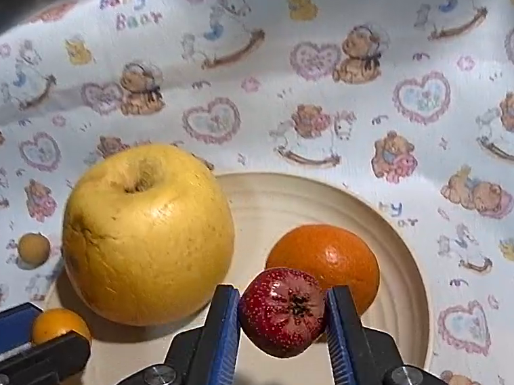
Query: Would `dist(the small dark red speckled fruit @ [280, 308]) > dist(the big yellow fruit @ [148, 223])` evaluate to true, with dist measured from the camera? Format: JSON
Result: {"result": "no"}
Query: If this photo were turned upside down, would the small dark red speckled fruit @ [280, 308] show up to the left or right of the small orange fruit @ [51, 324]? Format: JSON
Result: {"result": "left"}
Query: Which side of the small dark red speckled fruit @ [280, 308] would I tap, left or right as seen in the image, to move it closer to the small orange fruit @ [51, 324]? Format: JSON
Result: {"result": "right"}
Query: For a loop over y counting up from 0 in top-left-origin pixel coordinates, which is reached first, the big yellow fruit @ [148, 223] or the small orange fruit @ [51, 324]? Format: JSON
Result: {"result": "the big yellow fruit"}
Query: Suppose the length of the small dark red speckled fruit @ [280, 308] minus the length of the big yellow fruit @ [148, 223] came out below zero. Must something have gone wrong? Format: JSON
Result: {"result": "no"}
